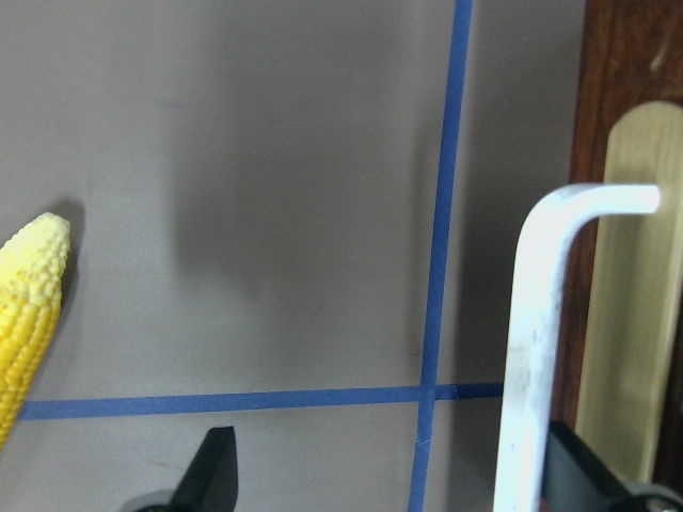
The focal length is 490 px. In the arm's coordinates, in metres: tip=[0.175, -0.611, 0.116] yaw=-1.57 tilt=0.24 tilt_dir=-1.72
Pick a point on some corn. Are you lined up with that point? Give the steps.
Corn: pixel (34, 256)
Going straight down, the gripper lands at: (316, 330)
Gap right in the image ≈ -0.126 m
Gap up in the image ≈ 0.053 m
Image right, in the arm's axes = (cos(yaw), sin(yaw)) = (cos(-1.57), sin(-1.57)) = (0.001, -1.000)
Image up, in the arm's axes = (-sin(yaw), cos(yaw)) = (1.000, 0.001)
Move = gap right × image right + gap up × image up = -0.126 × (0.001, -1.000) + 0.053 × (1.000, 0.001) = (0.053, 0.126) m
New position = tip + move = (0.175, -0.611) + (0.053, 0.126) = (0.228, -0.485) m
Distance to move = √(0.053² + 0.126²) = 0.137 m
Lined up (within 0.02 m)? 0.137 ≥ 0.02, so no
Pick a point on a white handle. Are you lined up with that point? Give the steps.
White handle: pixel (551, 226)
Going straight down, the gripper lands at: (316, 330)
Gap right in the image ≈ 0.039 m
Gap up in the image ≈ 0.069 m
Image right, in the arm's axes = (cos(yaw), sin(yaw)) = (cos(-1.57), sin(-1.57)) = (0.001, -1.000)
Image up, in the arm's axes = (-sin(yaw), cos(yaw)) = (1.000, 0.001)
Move = gap right × image right + gap up × image up = 0.039 × (0.001, -1.000) + 0.069 × (1.000, 0.001) = (0.069, -0.039) m
New position = tip + move = (0.175, -0.611) + (0.069, -0.039) = (0.244, -0.650) m
Distance to move = √(0.069² + (-0.039)²) = 0.079 m
Lined up (within 0.02 m)? 0.079 ≥ 0.02, so no
